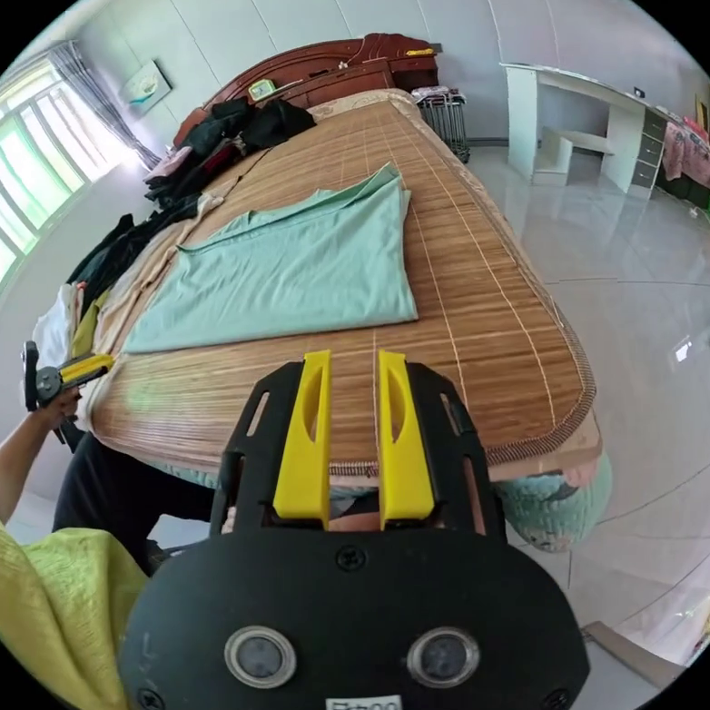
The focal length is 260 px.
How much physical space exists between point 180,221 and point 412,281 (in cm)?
90.8

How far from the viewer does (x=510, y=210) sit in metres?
1.188

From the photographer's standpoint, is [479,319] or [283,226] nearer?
[479,319]

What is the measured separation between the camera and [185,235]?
2.302 feet

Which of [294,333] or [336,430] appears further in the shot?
[294,333]

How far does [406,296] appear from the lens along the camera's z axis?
252 mm

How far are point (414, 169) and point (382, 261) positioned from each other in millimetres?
369

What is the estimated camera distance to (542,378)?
174 millimetres

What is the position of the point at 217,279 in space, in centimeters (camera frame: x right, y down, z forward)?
(-26.8, -15.0, 44.4)

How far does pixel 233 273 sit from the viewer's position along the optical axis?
1.413 ft

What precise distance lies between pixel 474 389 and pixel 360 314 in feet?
0.437

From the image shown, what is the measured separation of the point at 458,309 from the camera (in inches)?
9.56

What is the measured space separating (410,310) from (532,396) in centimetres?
13.6

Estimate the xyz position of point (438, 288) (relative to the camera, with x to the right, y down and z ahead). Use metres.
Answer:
(0.095, -0.076, 0.274)

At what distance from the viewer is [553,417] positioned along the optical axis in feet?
0.522

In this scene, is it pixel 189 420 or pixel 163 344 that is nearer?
pixel 189 420

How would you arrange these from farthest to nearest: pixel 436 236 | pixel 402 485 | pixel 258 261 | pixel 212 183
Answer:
pixel 212 183 > pixel 258 261 > pixel 436 236 > pixel 402 485

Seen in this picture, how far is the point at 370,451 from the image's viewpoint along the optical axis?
0.190 meters

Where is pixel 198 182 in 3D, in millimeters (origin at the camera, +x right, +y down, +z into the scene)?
(-930, -1032, 1147)

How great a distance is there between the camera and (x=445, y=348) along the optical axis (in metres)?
0.215

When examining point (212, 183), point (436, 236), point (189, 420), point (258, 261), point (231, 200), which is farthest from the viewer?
point (212, 183)

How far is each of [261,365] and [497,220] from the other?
0.385 meters

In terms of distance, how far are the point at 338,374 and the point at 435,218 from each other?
297 millimetres
